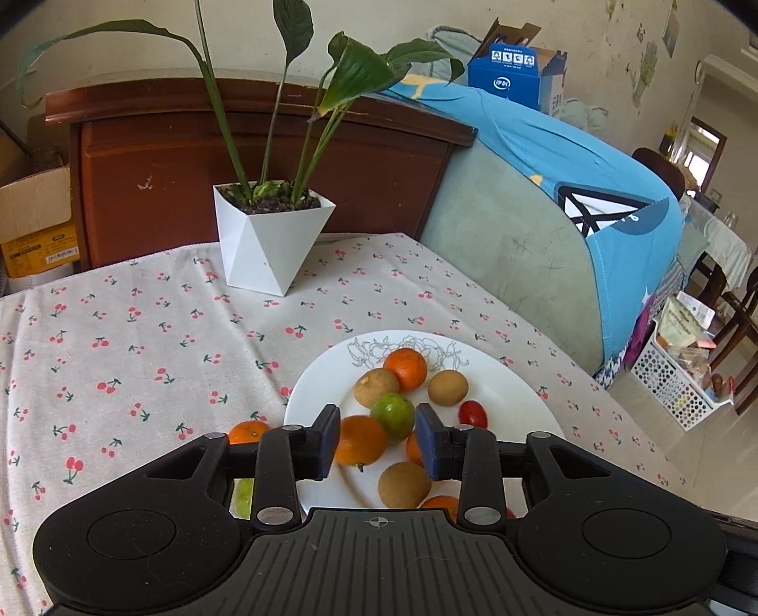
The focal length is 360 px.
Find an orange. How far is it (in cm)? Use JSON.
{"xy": [358, 440], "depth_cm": 17.6}
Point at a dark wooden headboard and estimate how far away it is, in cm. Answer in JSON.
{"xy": [189, 156], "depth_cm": 25.1}
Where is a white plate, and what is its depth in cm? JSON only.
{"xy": [512, 398], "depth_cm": 26.4}
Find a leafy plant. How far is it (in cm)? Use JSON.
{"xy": [269, 241], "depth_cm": 26.2}
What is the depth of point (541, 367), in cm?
32.0
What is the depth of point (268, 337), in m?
0.257
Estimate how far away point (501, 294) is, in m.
0.449
